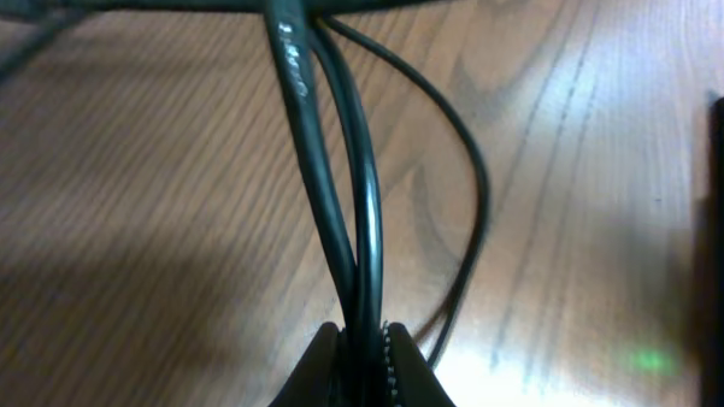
How far does the camera sit from the spot at pixel (635,310)?
From the viewpoint of this photo, the spot at pixel (635,310) is 21 centimeters away.
How far does the spot at pixel (416,326) lie from the point of view of this shot?
The range from the camera to the spot at pixel (416,326) is 17 centimeters.
Tell me the distance from the camera to the spot at pixel (221,155).
Along the camera's viewing axis, the spot at pixel (221,155) is 16 centimeters out.
For this image, is the spot at pixel (188,295) less than 35 centimeters away from the camera?
Yes
what is distance of the spot at pixel (31,260) to the camera
From the viewpoint of this photo, the spot at pixel (31,260) is 13 centimeters away.
How far is the spot at pixel (287,155) from where the picture was taken?
From where the picture was taken, the spot at pixel (287,155) is about 17 centimeters away.
What depth would a depth sensor at the camera report for the spot at pixel (69,147)?
The spot at pixel (69,147) is at a depth of 15 centimeters.
